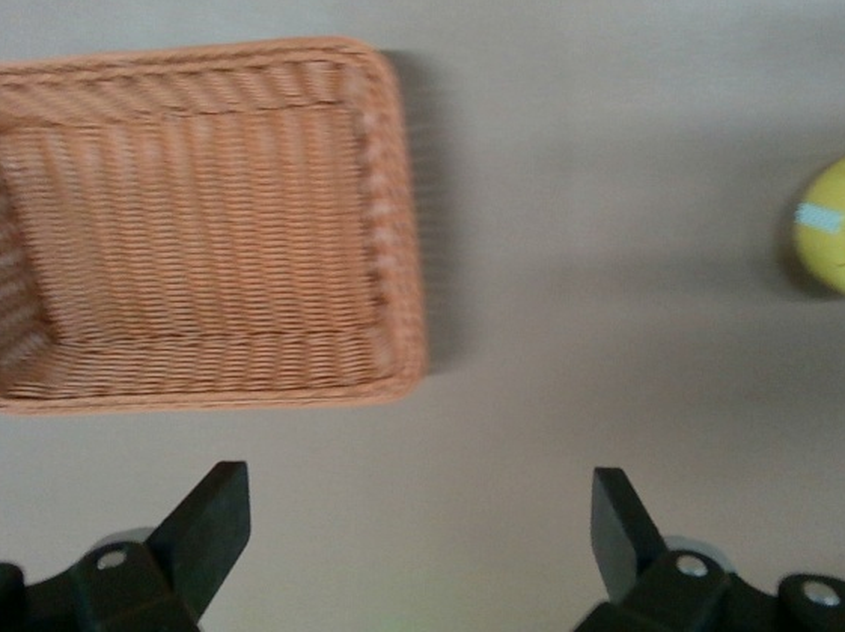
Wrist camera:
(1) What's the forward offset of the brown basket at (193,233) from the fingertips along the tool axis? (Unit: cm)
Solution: 28.9 centimeters.
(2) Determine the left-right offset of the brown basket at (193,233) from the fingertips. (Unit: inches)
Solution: 7.6 inches left.
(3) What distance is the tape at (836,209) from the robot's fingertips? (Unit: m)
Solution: 0.369 meters.
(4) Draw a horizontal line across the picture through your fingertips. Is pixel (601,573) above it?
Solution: No.
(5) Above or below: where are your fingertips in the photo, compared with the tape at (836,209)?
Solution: Below.
